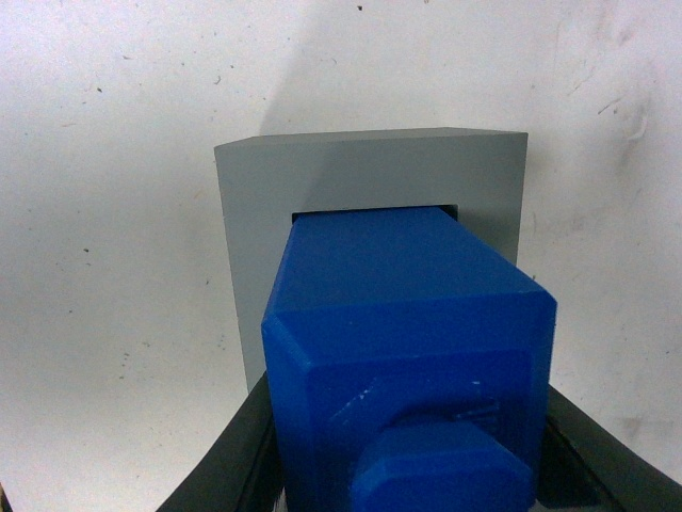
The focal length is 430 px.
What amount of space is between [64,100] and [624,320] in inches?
11.82

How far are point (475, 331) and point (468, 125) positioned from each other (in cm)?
15.6

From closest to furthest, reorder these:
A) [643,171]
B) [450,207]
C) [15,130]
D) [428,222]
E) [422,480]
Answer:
[422,480]
[428,222]
[450,207]
[15,130]
[643,171]

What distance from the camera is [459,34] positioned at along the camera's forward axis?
183 mm

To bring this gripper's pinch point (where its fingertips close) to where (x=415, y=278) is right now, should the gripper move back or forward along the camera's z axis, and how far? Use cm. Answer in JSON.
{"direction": "back", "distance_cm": 2.8}

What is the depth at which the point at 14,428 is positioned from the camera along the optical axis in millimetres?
228

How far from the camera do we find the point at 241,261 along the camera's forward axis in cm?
13.2

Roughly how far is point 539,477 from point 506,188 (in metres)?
0.079

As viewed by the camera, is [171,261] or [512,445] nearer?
[512,445]

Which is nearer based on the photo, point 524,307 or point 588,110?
point 524,307

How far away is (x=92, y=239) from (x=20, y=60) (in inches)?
3.13

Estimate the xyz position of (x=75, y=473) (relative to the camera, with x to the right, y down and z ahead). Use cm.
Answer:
(-15.2, 12.1, 23.9)

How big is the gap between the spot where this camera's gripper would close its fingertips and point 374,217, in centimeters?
3.8

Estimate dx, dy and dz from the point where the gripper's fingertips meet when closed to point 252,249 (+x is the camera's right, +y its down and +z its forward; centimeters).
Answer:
(-3.5, -2.6, 3.0)

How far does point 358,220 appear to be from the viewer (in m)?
0.115

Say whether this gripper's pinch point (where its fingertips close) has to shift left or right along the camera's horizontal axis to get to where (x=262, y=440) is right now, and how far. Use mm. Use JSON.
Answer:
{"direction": "left", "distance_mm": 21}

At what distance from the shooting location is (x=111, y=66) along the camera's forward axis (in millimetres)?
180

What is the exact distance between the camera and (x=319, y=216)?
0.403 feet

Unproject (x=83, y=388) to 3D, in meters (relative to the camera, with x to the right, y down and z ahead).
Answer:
(-0.137, 0.068, 0.224)

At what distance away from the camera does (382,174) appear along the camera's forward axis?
0.400 ft

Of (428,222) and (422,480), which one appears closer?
(422,480)

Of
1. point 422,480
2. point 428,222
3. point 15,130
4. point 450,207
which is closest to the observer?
point 422,480

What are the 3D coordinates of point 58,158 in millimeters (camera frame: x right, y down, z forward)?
(-128, -46, 189)

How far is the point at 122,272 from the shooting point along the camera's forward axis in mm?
207

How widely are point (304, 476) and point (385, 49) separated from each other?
0.173 m

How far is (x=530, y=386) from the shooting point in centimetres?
6.5

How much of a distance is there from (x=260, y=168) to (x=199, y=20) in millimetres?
99
